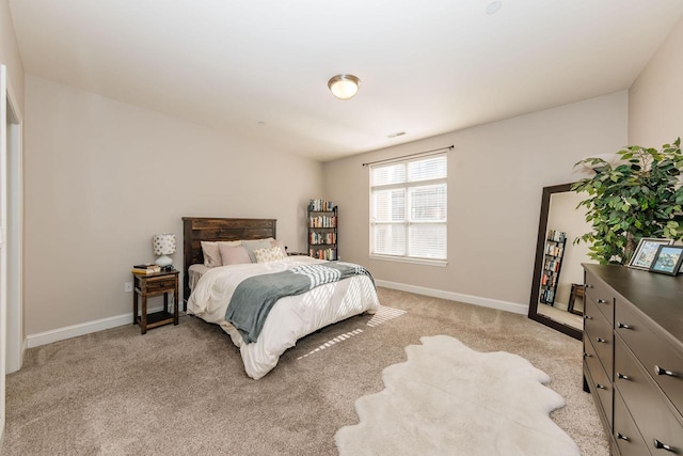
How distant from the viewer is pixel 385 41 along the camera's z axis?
211 cm

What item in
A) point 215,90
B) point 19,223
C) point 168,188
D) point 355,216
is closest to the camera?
point 19,223

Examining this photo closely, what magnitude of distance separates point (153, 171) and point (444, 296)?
14.5 feet

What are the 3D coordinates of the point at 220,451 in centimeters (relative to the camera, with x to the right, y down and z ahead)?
(-64, 119, 145)

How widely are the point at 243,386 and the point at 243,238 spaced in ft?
8.49

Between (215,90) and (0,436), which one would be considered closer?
(0,436)

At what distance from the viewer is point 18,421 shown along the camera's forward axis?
1656mm

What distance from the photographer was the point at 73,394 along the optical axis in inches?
75.5

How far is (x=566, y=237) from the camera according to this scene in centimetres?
311

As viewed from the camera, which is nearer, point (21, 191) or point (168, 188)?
point (21, 191)

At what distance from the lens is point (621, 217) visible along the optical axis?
71.7 inches

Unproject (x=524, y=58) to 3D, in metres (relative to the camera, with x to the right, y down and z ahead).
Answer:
(1.55, -1.44, 2.32)

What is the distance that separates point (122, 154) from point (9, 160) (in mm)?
1051

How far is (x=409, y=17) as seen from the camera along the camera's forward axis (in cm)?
188

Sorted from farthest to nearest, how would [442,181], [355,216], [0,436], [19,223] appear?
[355,216] → [442,181] → [19,223] → [0,436]

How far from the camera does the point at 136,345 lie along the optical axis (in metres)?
2.67

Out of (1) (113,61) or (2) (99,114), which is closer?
(1) (113,61)

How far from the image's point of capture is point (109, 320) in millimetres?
3086

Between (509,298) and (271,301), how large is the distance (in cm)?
319

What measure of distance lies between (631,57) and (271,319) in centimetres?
376

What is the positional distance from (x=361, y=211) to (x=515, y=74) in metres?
3.20

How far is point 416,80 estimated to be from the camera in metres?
2.66

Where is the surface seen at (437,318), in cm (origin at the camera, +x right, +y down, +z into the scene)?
(119, 113, 340)
